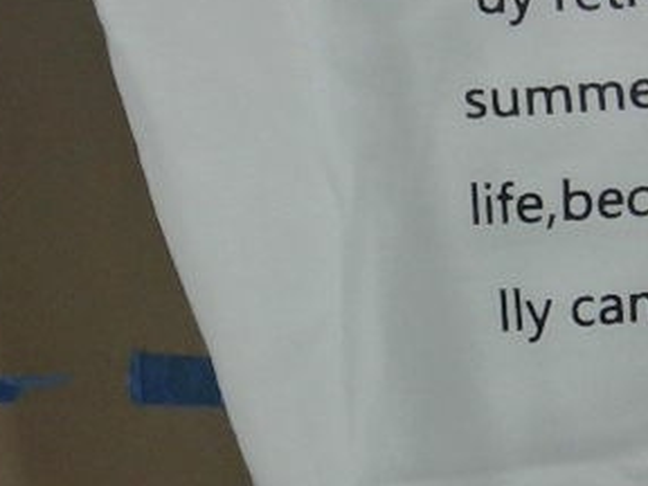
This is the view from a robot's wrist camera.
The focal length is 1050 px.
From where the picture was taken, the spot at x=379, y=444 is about two hundred eleven millimetres away.
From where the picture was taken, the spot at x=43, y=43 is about two hundred two millimetres away.
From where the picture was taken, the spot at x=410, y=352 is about two hundred eleven millimetres away.
